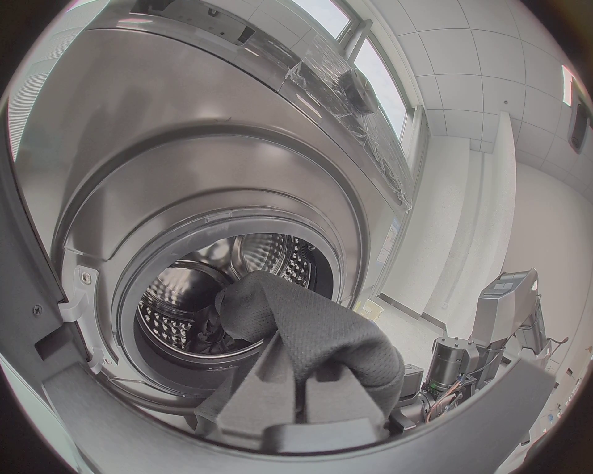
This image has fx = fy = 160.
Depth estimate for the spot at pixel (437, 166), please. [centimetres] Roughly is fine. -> 180 centimetres
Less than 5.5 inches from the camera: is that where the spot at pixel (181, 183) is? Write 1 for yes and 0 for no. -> 1
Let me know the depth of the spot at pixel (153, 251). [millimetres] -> 95 millimetres
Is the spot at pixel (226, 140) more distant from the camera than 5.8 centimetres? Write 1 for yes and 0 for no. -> 1
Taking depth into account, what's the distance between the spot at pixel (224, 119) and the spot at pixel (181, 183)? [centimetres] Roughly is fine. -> 6 centimetres
